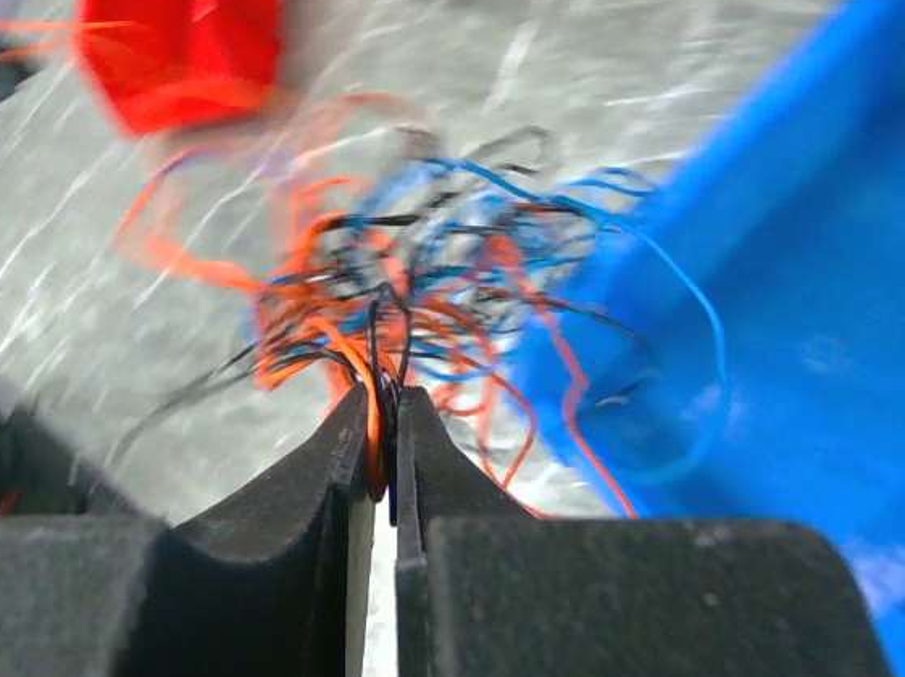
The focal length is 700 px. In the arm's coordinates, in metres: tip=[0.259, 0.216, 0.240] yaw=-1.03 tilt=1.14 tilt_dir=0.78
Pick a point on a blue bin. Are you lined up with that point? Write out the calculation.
Blue bin: pixel (870, 220)
Spot straight below the gripper: (615, 431)
Offset right in the picture ≈ 0.119 m
Offset up in the picture ≈ 0.092 m
Picture right, in the arm's axes = (cos(yaw), sin(yaw)) = (cos(-1.03), sin(-1.03)) = (0.515, -0.857)
Picture up, in the arm's axes = (-sin(yaw), cos(yaw)) = (0.857, 0.515)
Move = offset right × picture right + offset up × picture up = 0.119 × (0.515, -0.857) + 0.092 × (0.857, 0.515) = (0.140, -0.055) m
Goal = tip + move = (0.259, 0.216) + (0.140, -0.055) = (0.399, 0.161) m
Length of the move = √(0.140² + (-0.055)²) = 0.150 m
Lined up (within 0.02 m)? 0.150 ≥ 0.02, so no
